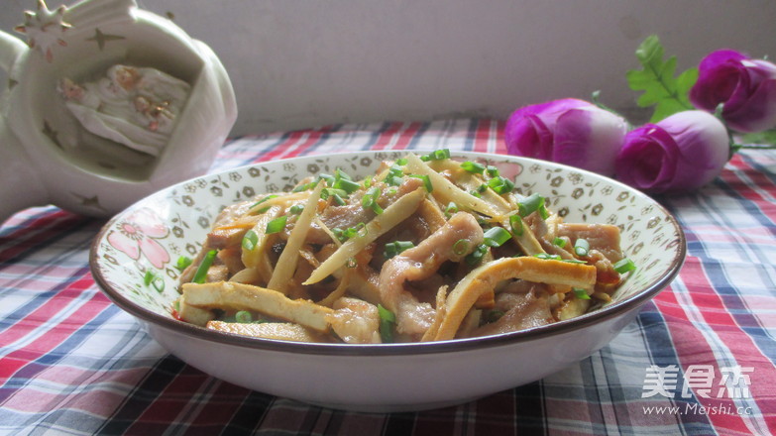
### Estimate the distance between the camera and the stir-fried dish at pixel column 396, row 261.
26.4 cm

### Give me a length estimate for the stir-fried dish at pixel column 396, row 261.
16.9 cm

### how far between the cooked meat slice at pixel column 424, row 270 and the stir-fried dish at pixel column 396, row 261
1.1 cm

